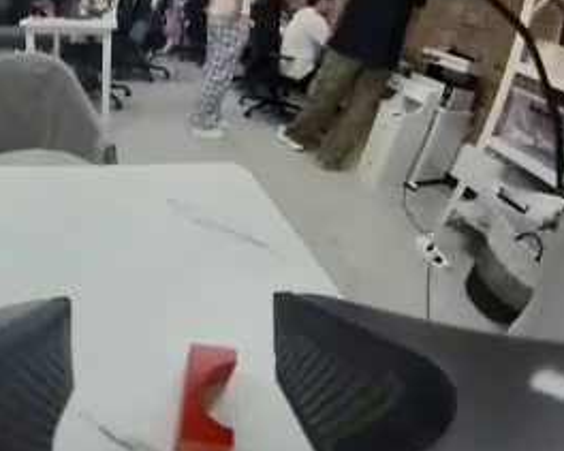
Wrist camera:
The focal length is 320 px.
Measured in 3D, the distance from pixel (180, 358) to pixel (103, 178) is 241 mm.
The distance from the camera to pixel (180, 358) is 232 mm.
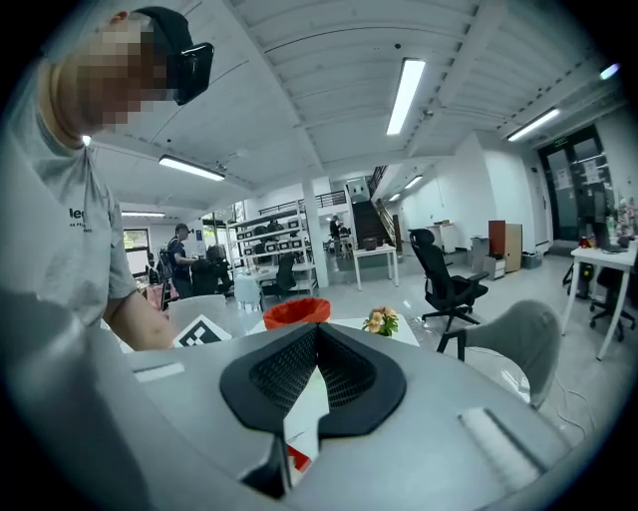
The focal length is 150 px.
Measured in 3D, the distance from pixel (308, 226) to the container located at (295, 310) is 3190 mm.
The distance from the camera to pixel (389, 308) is 427 mm.
